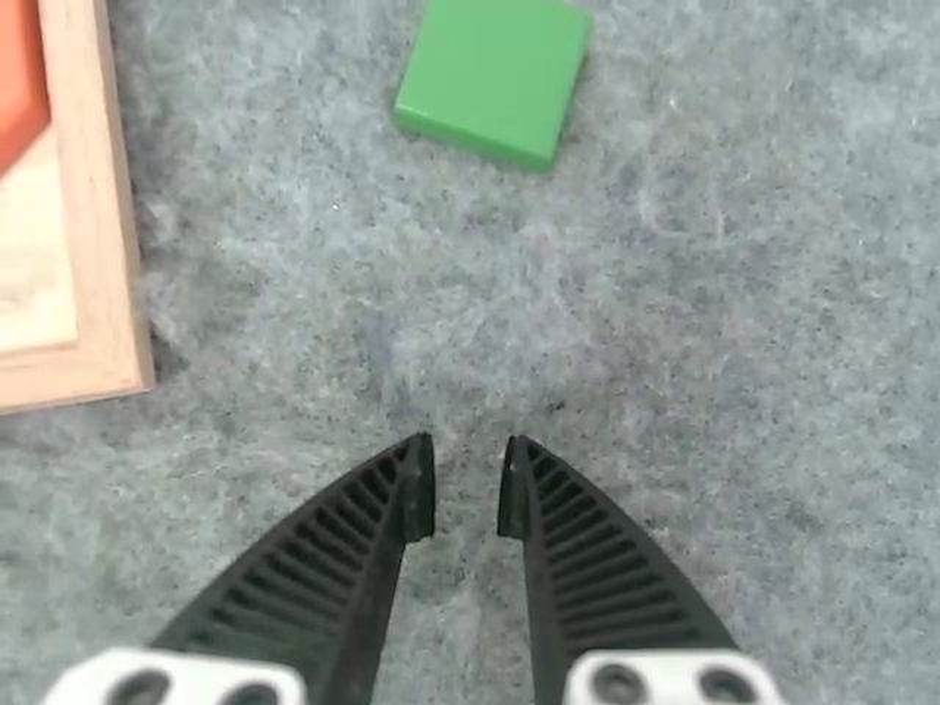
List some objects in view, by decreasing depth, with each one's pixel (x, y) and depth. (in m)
1. green square block: [498, 78]; 0.143 m
2. wooden tray: [72, 329]; 0.132 m
3. red block: [24, 100]; 0.126 m

